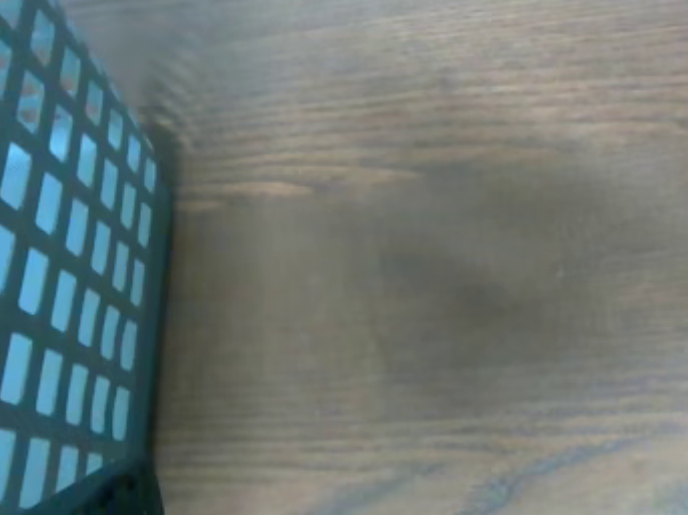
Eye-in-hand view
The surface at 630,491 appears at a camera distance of 0.325 m.
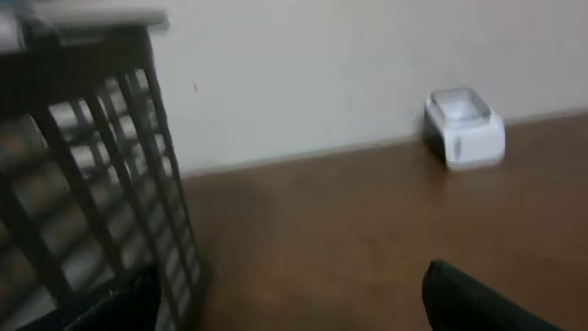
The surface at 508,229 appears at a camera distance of 0.361 m.
